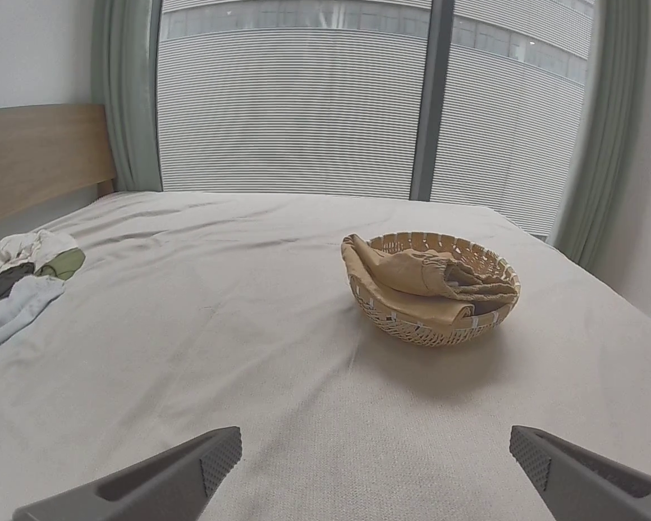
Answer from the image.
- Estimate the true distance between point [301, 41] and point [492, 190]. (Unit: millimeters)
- 1204 millimeters
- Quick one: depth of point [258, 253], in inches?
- 26.4 inches
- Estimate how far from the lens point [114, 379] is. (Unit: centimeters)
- 31.9 centimeters
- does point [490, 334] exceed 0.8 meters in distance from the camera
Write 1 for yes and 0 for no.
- 0
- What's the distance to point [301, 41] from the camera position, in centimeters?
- 124.2 centimeters
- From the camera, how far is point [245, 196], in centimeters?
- 127.1 centimeters
